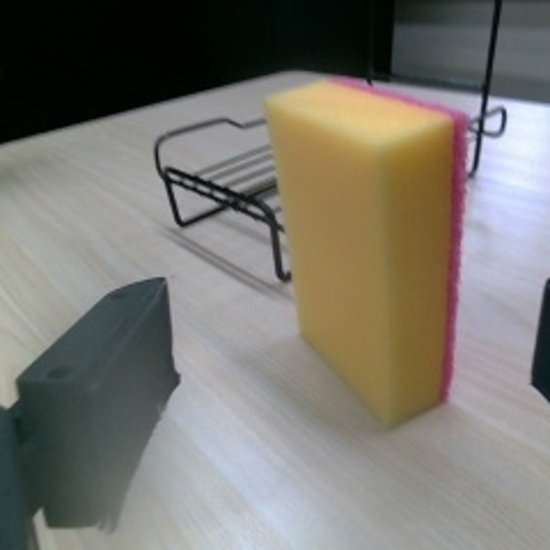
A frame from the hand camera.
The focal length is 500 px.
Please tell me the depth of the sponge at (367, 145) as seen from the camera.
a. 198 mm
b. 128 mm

b

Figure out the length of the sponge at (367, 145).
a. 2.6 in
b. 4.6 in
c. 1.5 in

b

